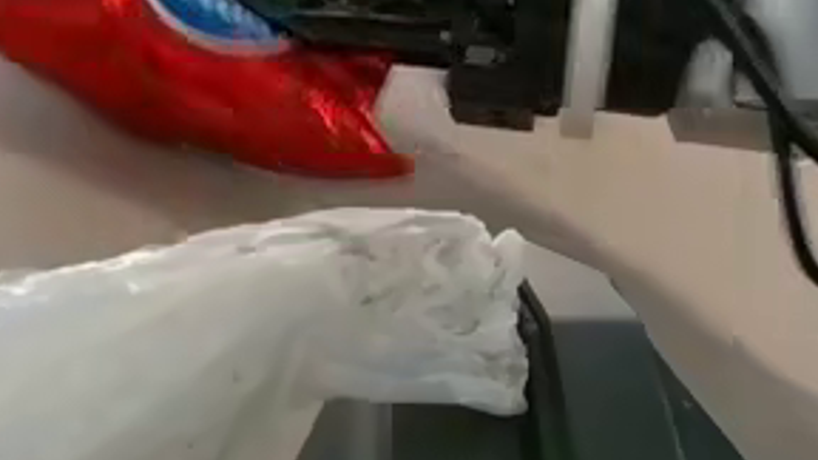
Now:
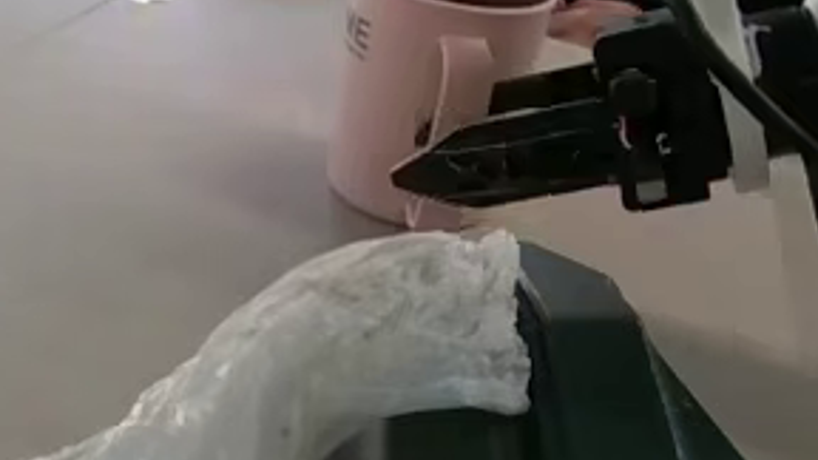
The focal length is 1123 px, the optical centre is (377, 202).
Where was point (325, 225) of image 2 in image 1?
hidden
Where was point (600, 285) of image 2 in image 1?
on the gripper
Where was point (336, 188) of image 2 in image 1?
hidden
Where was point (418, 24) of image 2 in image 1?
out of view
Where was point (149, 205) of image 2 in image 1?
out of view
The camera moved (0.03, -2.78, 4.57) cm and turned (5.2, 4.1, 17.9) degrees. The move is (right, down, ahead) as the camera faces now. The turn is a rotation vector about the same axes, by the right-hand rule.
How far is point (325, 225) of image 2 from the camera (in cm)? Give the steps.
In image 1: hidden, so can't triangulate
Depth by eye ≈ 42.4 cm
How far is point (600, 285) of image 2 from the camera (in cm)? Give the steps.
In image 1: it moves with the camera, so can't triangulate
Depth by eye ≈ 7.9 cm
